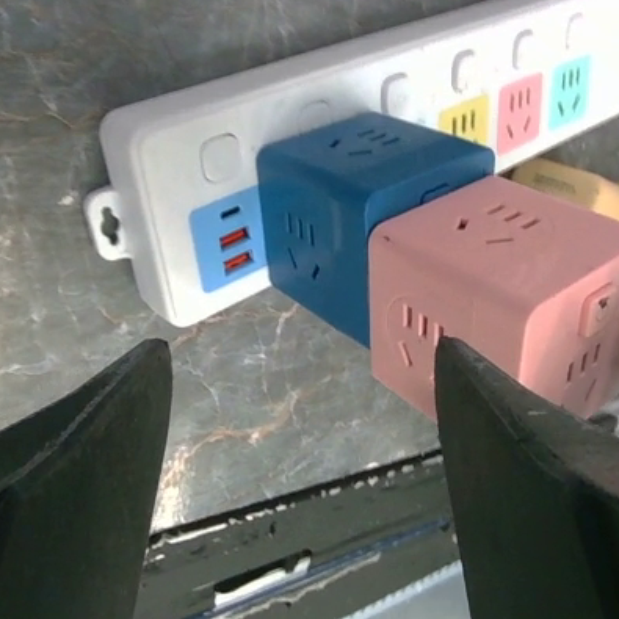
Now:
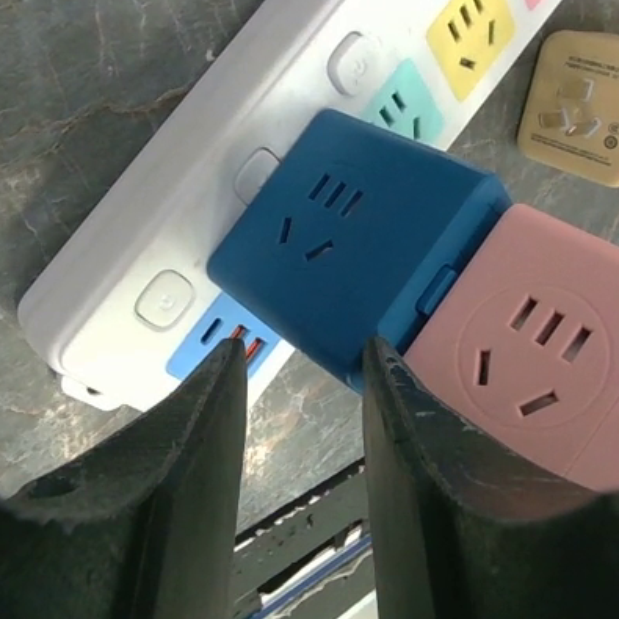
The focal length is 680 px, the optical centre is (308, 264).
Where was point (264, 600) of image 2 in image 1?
[217, 600]
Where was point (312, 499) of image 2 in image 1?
[279, 506]
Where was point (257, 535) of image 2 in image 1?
[228, 524]
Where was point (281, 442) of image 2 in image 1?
[269, 435]
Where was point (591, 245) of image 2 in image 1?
moved
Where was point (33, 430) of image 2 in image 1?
[109, 336]
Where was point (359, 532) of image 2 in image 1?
[308, 562]
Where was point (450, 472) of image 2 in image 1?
on the gripper
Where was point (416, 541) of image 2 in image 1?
on the gripper
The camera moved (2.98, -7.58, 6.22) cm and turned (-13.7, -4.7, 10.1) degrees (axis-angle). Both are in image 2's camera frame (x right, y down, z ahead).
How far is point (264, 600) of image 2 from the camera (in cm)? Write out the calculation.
Match in image 1: (217, 600)
Lens distortion: small
Corrected for the turn = (217, 600) rotated by (13.7, 4.7, -10.1) degrees = (320, 420)
Parallax in y = 420 - 600 = -180 px
Pixels from centre = 420 - 264 = 156 px
Depth = (focal length * move down - pixels from centre * move ahead) / parallax = (680 * (-7.58) - 156 * 6.22) / (-180) = (-5154.4 - 970.32) / (-180) = -6124.72 / (-180) = 34.0 cm
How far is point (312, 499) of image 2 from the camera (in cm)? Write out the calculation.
Match in image 1: (279, 506)
Lens distortion: small
Corrected for the turn = (279, 506) rotated by (13.7, 4.7, -10.1) degrees = (362, 332)
Parallax in y = 332 - 499 = -167 px
Pixels from centre = 332 - 264 = 68 px
Depth = (focal length * move down - pixels from centre * move ahead) / parallax = (680 * (-7.58) - 68 * 6.22) / (-167) = (-5154.4 - 422.96) / (-167) = -5577.36 / (-167) = 33.4 cm
